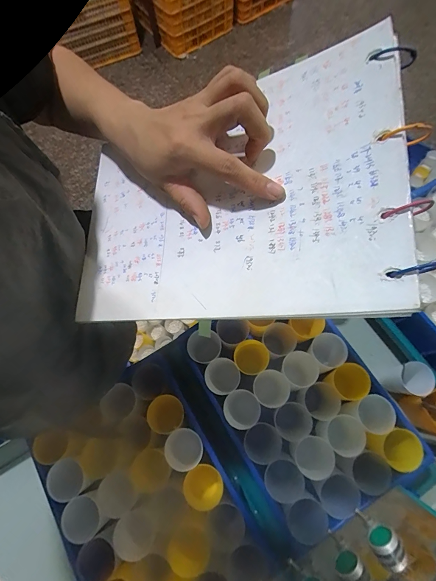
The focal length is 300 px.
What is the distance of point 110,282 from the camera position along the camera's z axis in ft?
0.967

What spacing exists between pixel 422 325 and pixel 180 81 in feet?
5.720

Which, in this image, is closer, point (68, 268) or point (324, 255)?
point (324, 255)

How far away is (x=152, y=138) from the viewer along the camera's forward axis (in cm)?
24.5

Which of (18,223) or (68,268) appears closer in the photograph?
(18,223)

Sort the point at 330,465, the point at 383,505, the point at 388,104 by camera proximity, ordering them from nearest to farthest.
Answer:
the point at 388,104, the point at 383,505, the point at 330,465

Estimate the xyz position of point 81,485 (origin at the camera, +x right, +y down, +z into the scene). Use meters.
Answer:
(-0.221, 0.315, 0.491)

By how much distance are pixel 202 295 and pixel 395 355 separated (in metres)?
0.625

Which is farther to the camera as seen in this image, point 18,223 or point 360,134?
point 18,223

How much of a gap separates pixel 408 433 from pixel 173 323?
0.765m

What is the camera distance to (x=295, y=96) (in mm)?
235

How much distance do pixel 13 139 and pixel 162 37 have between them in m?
1.824

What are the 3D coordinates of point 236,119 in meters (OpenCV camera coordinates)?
(0.012, -0.118, 0.211)

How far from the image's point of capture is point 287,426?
2.076 ft

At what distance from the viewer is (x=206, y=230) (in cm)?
25.3

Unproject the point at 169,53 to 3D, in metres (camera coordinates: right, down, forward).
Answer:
(-0.264, -1.300, 1.671)

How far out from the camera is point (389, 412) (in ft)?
1.698

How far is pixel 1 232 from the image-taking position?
0.214 metres

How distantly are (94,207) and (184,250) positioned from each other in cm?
14.0

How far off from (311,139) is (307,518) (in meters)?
0.577

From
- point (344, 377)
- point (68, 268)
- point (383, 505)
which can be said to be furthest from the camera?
point (344, 377)

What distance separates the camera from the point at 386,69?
19.8cm

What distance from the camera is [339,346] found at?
562 mm
